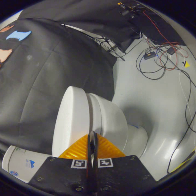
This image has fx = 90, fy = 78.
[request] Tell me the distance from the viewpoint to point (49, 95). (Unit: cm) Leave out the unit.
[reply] 58.3
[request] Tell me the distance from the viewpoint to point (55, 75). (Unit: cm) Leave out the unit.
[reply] 58.9
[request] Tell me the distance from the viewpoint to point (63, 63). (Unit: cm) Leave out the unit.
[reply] 60.6
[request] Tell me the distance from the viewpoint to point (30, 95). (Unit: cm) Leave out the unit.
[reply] 51.4
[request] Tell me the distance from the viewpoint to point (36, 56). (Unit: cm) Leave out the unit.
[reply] 49.9
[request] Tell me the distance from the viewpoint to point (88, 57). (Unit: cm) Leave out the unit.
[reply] 71.7
